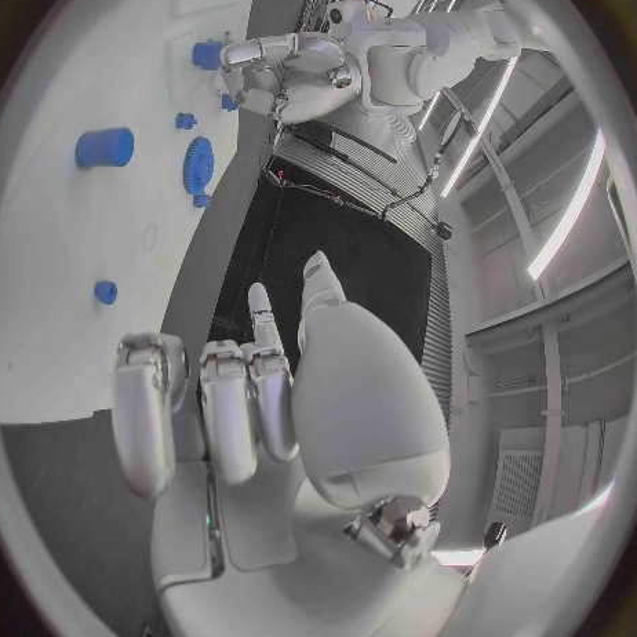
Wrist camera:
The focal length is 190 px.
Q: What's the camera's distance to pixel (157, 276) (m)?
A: 0.167
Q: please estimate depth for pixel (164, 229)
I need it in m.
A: 0.157
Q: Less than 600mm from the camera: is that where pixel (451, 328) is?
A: no
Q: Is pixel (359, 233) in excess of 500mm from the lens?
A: yes
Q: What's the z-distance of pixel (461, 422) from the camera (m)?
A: 1.419
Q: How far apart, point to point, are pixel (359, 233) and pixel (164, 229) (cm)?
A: 109.1
